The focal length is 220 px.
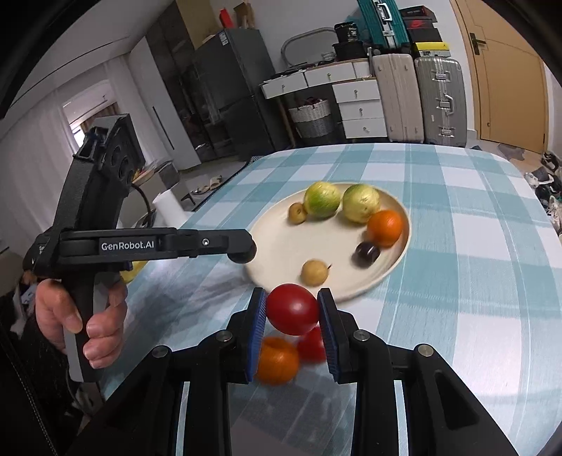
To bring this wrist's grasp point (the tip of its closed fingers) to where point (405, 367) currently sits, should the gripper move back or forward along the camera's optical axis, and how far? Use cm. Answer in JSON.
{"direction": "back", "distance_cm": 6.5}

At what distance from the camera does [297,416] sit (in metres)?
0.128

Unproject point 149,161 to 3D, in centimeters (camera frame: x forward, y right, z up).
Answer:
(260.8, -216.8, 125.3)

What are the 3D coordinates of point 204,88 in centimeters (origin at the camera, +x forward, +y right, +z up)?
(179.3, -95.9, 171.0)

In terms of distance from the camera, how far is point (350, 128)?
148.9 centimetres

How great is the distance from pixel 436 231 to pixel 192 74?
2.710 m

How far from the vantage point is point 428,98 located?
38.71 inches

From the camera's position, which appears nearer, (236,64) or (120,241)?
(120,241)

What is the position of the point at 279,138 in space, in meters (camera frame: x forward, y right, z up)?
(1.914, -0.114, 1.011)

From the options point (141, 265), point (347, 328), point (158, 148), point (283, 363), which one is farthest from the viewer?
point (158, 148)

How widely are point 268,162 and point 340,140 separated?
1.412 m

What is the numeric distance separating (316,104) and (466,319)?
176.0 cm

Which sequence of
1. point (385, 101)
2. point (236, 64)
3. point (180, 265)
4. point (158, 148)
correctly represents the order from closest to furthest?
point (180, 265), point (385, 101), point (236, 64), point (158, 148)

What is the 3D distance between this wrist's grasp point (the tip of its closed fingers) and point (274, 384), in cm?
7.6

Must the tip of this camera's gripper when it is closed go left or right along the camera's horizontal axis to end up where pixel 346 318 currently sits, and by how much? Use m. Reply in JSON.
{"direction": "right", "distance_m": 0.024}

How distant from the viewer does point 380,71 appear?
3.380 feet

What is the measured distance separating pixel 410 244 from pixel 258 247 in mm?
184

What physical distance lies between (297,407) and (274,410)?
2.0 centimetres

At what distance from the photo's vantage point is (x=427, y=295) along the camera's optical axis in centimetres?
16.8

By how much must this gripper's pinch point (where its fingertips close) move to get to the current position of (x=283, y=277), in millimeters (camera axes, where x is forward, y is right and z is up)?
(108, -9, -1)

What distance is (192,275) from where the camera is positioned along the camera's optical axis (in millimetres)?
297

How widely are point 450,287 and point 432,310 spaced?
0.033m

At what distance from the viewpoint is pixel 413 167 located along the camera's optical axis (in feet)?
1.093

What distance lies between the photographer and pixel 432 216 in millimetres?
236

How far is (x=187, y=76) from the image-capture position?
1715 mm

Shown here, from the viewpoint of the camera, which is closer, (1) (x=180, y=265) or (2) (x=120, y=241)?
(2) (x=120, y=241)

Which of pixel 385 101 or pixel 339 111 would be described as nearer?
pixel 385 101
